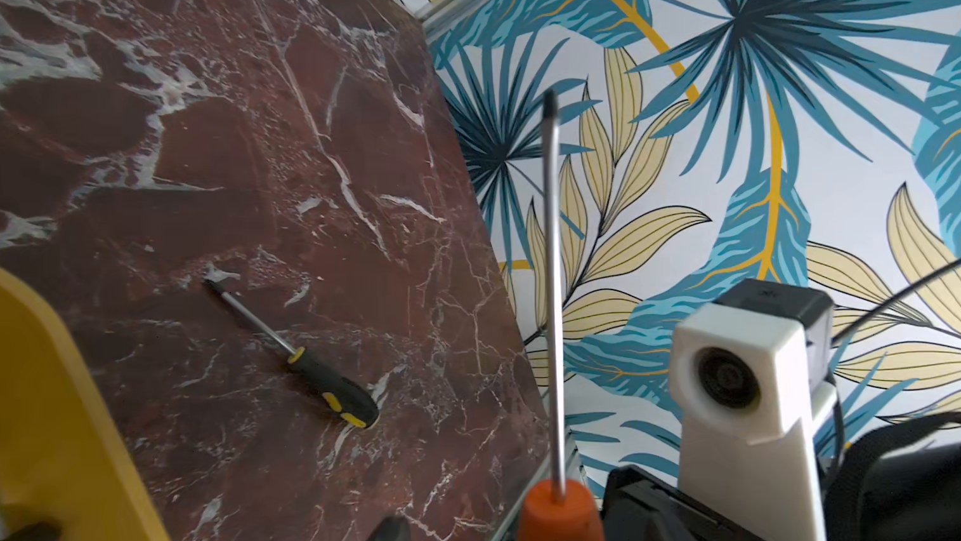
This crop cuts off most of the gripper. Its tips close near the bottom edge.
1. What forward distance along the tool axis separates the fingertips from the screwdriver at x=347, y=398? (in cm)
20.1 centimetres
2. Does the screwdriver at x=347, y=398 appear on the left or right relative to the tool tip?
left
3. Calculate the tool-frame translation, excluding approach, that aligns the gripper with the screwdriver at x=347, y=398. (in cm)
14.0 centimetres left and 13.4 centimetres down
